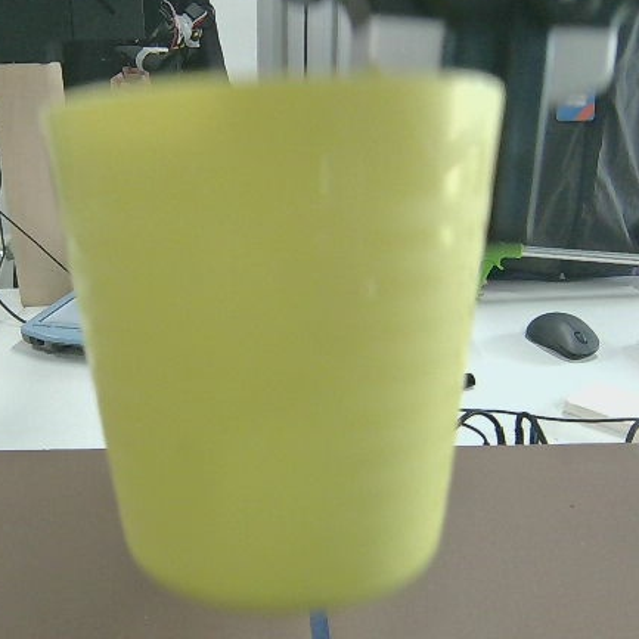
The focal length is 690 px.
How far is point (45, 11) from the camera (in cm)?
102.6
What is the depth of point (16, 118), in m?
1.08
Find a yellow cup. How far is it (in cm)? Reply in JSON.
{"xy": [276, 239], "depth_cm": 13.0}
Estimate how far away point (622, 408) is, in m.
0.79
